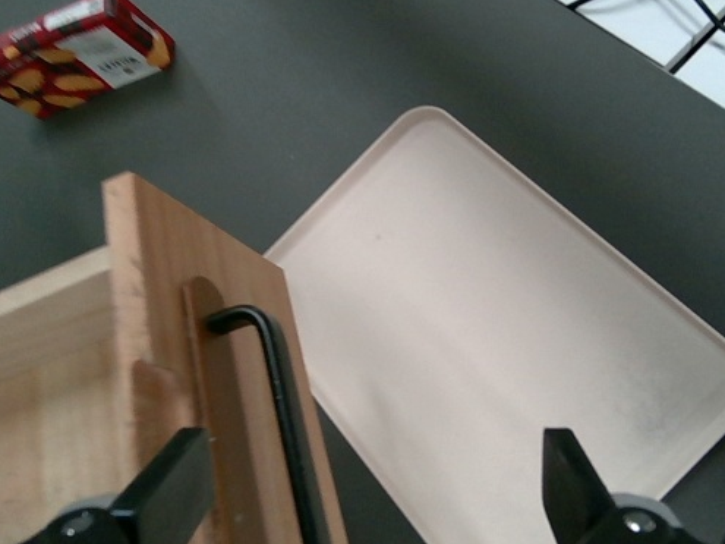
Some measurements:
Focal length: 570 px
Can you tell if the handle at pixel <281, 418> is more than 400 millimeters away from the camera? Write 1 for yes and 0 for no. 0
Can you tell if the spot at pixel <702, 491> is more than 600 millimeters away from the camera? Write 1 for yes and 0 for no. 0
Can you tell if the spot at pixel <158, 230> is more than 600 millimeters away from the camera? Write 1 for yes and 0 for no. 0
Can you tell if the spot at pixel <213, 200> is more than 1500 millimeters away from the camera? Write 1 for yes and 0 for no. 0
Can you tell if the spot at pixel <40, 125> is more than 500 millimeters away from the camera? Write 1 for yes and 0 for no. 1
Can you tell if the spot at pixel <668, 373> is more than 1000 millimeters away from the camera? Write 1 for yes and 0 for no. 0
